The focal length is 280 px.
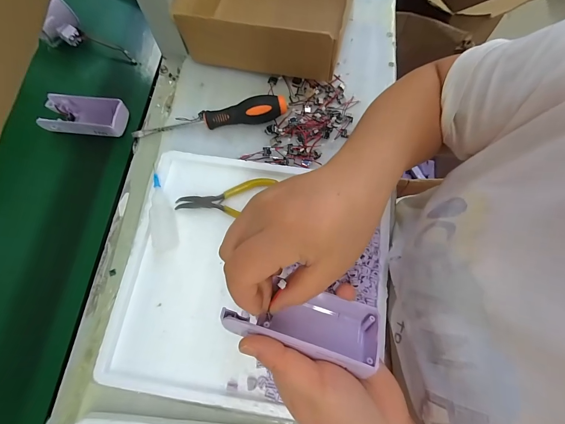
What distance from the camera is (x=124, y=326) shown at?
281mm

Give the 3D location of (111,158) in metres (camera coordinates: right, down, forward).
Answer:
(-0.359, -0.111, 0.581)

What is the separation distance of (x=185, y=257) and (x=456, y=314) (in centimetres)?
25.2

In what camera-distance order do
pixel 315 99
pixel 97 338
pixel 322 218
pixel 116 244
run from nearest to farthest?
pixel 322 218 → pixel 97 338 → pixel 116 244 → pixel 315 99

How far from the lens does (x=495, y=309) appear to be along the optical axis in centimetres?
16.3

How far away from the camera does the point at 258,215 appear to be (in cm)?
16.3

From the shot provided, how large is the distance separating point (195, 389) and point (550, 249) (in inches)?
11.63

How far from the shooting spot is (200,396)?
0.256m

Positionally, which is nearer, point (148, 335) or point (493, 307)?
point (493, 307)

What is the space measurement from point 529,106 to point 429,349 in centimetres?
18.2

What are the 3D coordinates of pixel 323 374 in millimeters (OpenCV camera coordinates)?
(26, 103, 173)

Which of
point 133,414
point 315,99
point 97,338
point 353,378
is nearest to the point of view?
point 353,378

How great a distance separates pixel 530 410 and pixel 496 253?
0.274ft

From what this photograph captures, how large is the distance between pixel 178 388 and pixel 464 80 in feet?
1.251

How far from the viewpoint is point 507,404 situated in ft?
0.498

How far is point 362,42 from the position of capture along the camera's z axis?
0.421 m

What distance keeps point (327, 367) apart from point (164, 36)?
0.438 metres

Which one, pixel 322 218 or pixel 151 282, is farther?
pixel 151 282

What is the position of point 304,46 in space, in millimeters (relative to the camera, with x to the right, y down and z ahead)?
(25, -194, 332)

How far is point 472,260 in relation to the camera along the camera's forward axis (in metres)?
0.178

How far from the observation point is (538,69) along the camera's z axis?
0.630 ft

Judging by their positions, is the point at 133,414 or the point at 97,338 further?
the point at 97,338

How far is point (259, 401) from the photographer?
0.831 ft
